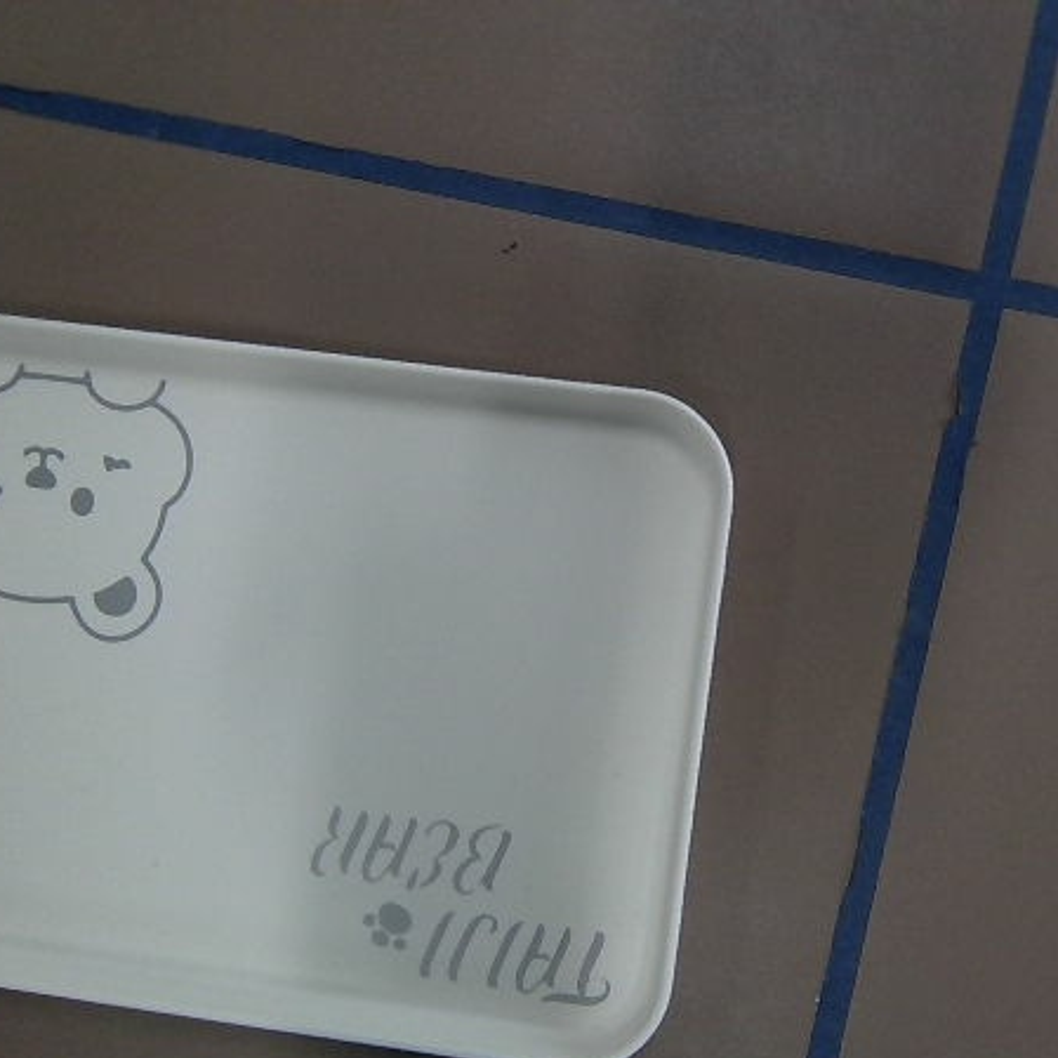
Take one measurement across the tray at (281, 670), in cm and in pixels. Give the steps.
Real size: about 22.4 cm
Opposite edges: (222, 1020), (300, 353)
Apparent size = sqrt((300 - 222)^2 + (1020 - 353)^2) = 672 px
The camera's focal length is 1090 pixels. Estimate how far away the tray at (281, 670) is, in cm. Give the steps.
Depth = focal length * real size / apparent size = 1090 * 22.4 / 672 = 36.3 cm
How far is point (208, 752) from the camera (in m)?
0.369
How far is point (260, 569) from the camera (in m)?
0.369
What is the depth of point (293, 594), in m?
0.368
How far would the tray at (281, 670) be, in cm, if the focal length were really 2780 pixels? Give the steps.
Depth = focal length * real size / apparent size = 2780 * 22.4 / 672 = 92.7 cm
